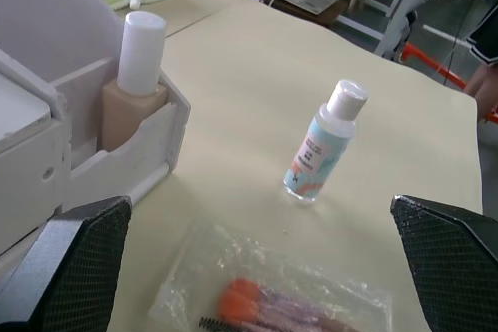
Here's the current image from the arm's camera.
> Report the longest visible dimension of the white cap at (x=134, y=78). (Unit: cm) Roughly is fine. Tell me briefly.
I'd put the white cap at (x=134, y=78) at 5 cm.
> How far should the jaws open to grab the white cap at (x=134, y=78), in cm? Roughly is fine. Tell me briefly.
The white cap at (x=134, y=78): about 2 cm.
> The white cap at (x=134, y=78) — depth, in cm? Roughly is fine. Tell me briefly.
Looks like 24 cm.
